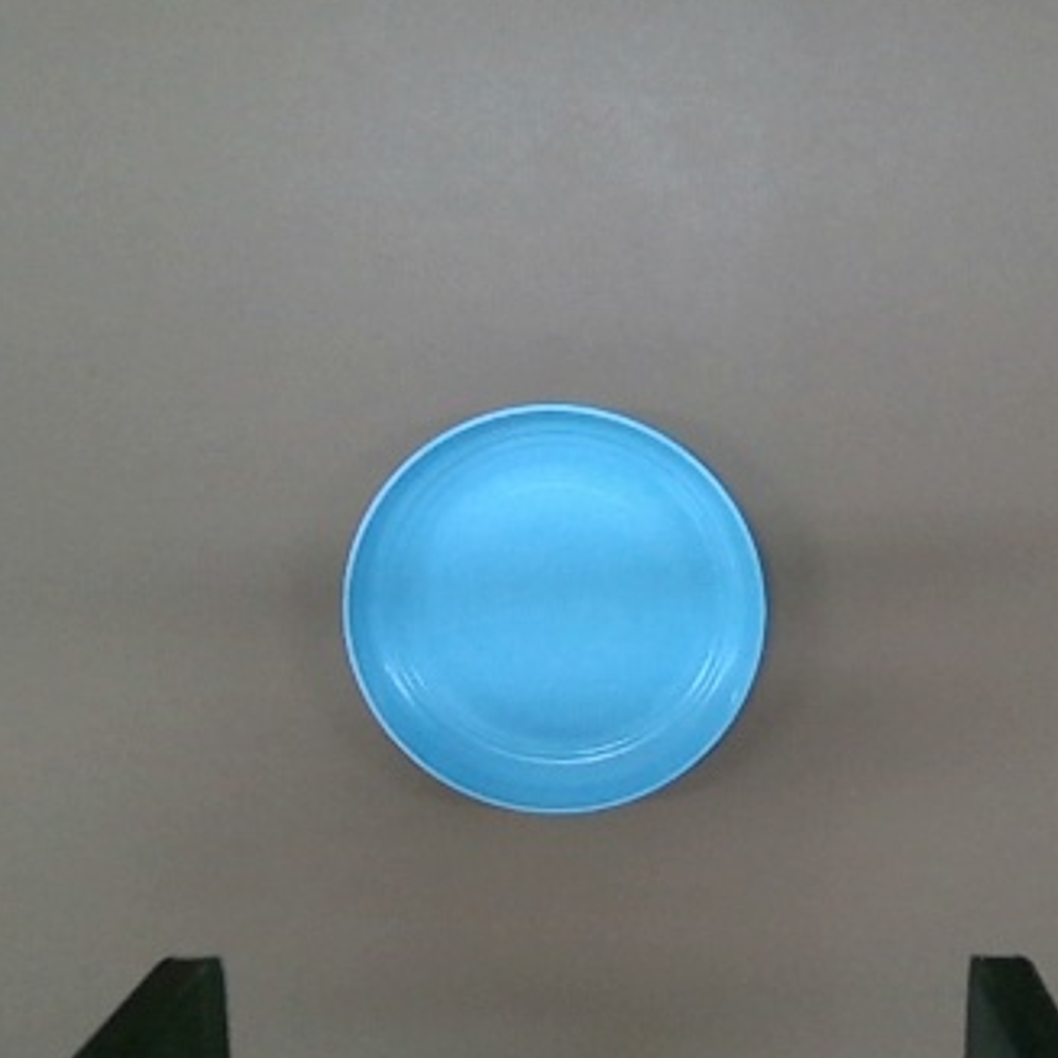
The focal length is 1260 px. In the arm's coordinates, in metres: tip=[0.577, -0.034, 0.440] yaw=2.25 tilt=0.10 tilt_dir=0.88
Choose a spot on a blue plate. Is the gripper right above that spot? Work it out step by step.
Blue plate: pixel (551, 574)
Spot straight below the gripper: (638, 466)
Error right in the image: about -0.043 m
Error up in the image: about -0.052 m
Image right, in the arm's axes = (cos(yaw), sin(yaw)) = (cos(2.25), sin(2.25)) = (-0.628, 0.778)
Image up, in the arm's axes = (-sin(yaw), cos(yaw)) = (-0.778, -0.628)
Move = error right * image right + error up * image up = -0.043 * (-0.628, 0.778) + (-0.052) * (-0.778, -0.628) = (0.067, -0.001) m
Target = tip + move = (0.577, -0.034) + (0.067, -0.001) = (0.644, -0.035) m
Length of the move = sqrt(0.067^2 + (-0.001)^2) = 0.067 m
Lined up (within 0.02 m)? 0.067 >= 0.02, so no
